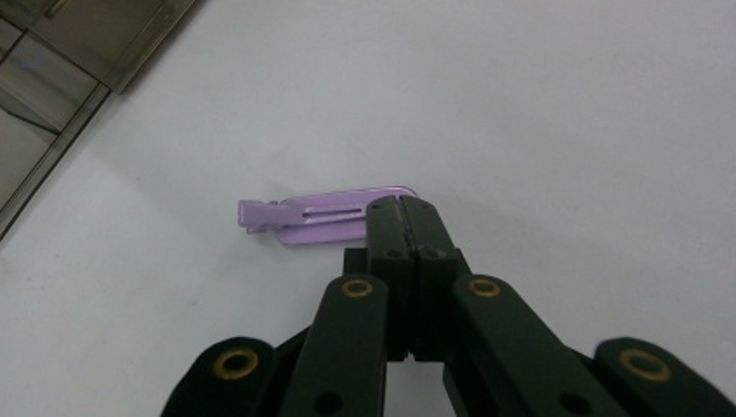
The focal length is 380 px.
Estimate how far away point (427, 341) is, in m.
0.075
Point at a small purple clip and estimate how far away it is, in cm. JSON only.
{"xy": [320, 218], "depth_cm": 11.5}
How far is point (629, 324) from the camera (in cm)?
9.9
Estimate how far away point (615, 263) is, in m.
0.103
